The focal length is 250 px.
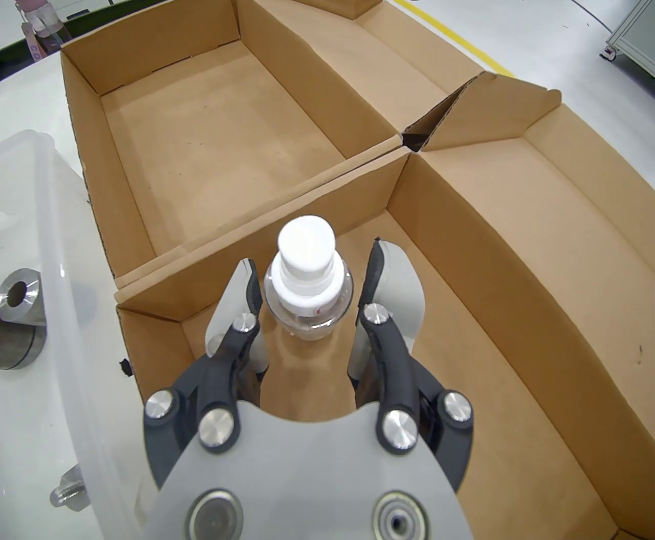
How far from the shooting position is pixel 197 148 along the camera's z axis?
255 mm

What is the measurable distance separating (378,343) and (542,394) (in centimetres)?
18.1

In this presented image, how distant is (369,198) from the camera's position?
0.20 meters

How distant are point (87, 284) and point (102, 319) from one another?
0.069ft

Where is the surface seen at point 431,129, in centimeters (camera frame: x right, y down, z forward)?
(8.6, -10.0, 17.4)

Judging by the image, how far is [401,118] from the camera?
177 mm

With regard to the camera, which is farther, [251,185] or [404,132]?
[251,185]

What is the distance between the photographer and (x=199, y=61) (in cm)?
30.7

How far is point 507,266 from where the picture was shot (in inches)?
5.83

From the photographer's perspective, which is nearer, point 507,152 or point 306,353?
point 306,353

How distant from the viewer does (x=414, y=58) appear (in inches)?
12.95

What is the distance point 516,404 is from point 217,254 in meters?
0.24

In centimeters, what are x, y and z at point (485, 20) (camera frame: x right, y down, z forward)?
(127.1, -180.1, 158.3)

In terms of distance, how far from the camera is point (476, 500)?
15.0 centimetres

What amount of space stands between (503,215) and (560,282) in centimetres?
5.2

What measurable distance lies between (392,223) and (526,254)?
0.10 m

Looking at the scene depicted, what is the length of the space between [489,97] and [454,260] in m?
0.12

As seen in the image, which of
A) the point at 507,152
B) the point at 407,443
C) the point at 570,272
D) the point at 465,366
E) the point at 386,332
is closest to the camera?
the point at 407,443

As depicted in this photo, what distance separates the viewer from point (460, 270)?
0.18 meters

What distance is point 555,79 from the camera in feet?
4.39

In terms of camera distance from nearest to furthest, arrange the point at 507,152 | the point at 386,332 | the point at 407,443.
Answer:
1. the point at 407,443
2. the point at 386,332
3. the point at 507,152

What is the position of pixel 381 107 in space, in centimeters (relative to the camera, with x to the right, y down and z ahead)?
(5.1, -11.9, 18.1)

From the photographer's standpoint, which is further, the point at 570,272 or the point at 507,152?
the point at 507,152
